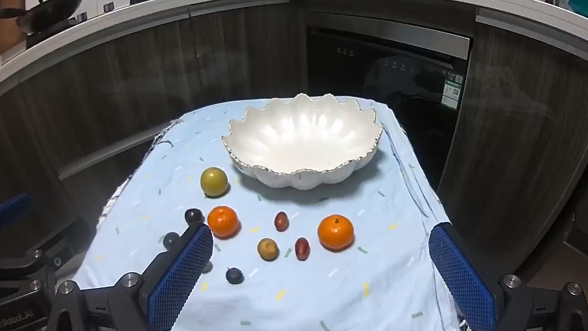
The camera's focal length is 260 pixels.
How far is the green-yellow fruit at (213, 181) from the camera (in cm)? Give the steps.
Physical size ≈ 4.9 cm
Endpoints: (209, 167), (218, 196)
Size in the image = √((218 - 209)² + (196 - 167)²) = 30 px
Depth = focal length · physical size / size in the image = 260 · 4.9 / 30 = 42.5 cm
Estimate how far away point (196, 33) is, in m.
0.698
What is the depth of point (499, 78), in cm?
45.0
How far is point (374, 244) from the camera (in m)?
0.326
